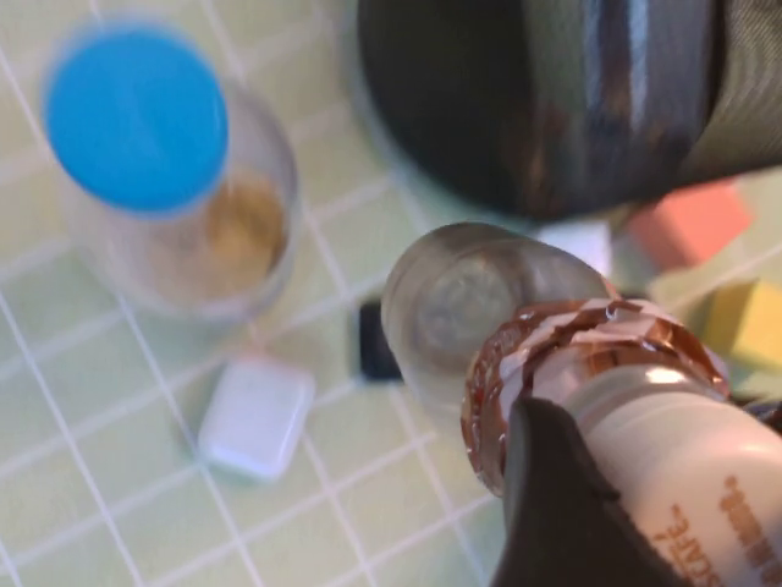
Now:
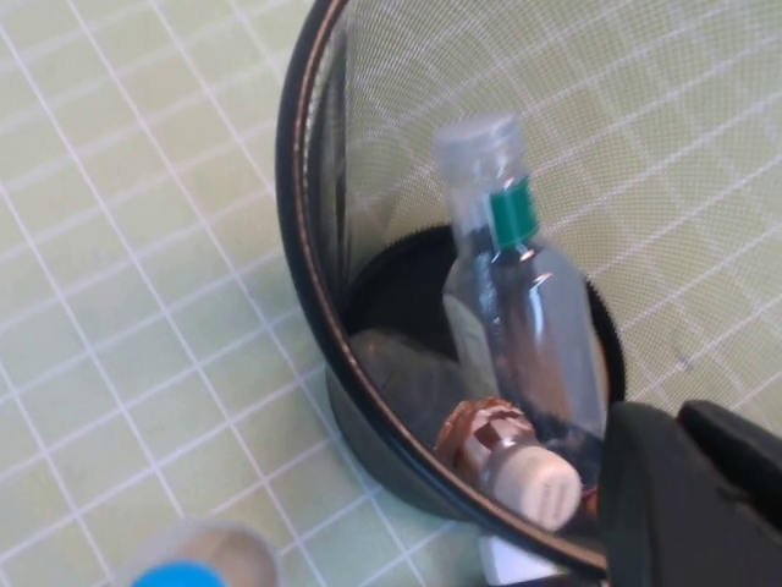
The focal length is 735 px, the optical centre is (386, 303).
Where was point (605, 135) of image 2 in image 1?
out of view
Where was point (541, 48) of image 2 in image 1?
out of view
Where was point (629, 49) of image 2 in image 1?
out of view
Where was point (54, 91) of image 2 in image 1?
out of view
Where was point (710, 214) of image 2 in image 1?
out of view
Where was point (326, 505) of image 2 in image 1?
[347, 185]
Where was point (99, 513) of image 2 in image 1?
hidden
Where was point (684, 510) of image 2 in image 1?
on the gripper
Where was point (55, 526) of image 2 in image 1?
[27, 168]
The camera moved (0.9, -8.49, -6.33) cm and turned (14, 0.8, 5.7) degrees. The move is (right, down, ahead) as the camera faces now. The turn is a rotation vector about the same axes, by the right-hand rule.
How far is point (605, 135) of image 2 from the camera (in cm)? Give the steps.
Same point in image 1: out of view, so can't triangulate
Estimated depth ≈ 52.2 cm
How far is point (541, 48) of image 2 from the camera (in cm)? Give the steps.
Same point in image 1: out of view, so can't triangulate
Estimated depth ≈ 53.7 cm
